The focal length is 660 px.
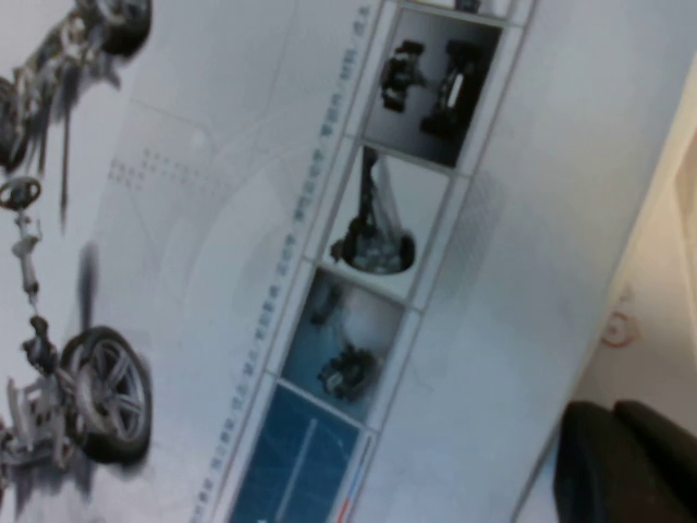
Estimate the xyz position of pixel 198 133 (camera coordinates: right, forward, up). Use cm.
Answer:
(-3.5, 15.7, 3.4)

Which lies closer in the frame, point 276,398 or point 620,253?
point 620,253

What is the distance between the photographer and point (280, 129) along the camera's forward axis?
146 millimetres

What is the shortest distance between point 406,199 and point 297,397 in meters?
0.048

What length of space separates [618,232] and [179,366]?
0.332ft

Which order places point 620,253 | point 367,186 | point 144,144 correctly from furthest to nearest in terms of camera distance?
1. point 144,144
2. point 367,186
3. point 620,253

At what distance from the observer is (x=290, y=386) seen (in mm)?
143

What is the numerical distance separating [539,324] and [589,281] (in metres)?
0.011

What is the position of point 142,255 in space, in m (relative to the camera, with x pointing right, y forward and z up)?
(-0.051, 0.165, 0.005)

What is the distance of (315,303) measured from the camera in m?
0.140

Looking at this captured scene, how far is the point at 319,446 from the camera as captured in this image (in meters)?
0.139

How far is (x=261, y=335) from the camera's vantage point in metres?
0.147

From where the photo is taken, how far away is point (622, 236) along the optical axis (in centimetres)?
11.1

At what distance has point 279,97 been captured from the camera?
0.146 meters

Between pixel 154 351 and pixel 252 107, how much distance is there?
0.208ft

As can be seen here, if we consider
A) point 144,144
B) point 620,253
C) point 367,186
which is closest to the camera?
point 620,253

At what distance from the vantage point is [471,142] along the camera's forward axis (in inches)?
4.84

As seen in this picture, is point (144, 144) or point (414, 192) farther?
point (144, 144)

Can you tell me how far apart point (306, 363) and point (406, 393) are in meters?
0.024

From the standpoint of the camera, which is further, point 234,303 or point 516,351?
point 234,303

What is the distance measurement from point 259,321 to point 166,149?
50 millimetres

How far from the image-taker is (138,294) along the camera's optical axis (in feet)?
0.541

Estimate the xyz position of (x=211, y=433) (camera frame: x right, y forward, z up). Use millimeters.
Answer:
(-31, 152, -36)
